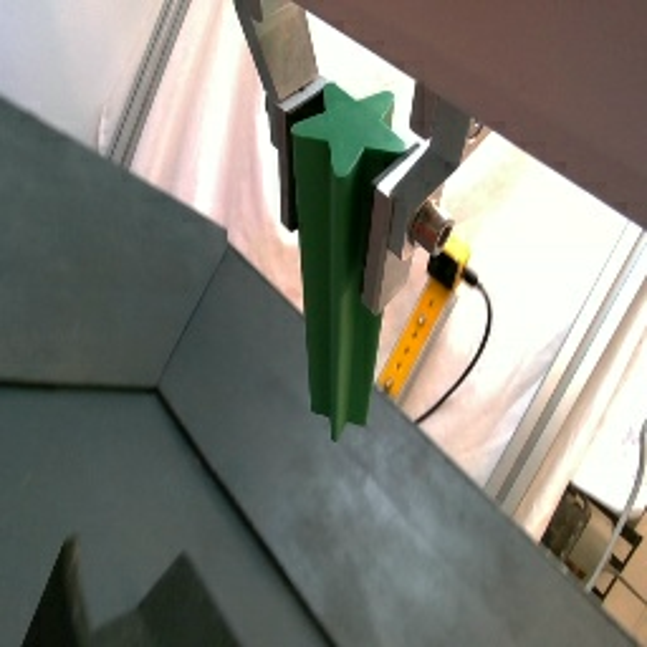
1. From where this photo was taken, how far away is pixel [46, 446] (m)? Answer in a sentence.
The depth of pixel [46, 446] is 0.34 meters.
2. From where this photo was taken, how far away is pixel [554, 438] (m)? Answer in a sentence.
The depth of pixel [554, 438] is 0.47 meters.
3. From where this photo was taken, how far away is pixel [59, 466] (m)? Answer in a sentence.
The depth of pixel [59, 466] is 0.33 meters.
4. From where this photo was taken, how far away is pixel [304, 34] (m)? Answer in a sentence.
The depth of pixel [304, 34] is 0.12 meters.
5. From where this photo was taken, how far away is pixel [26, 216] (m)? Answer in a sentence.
The depth of pixel [26, 216] is 0.38 meters.
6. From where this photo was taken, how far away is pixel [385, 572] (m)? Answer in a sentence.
The depth of pixel [385, 572] is 0.39 meters.
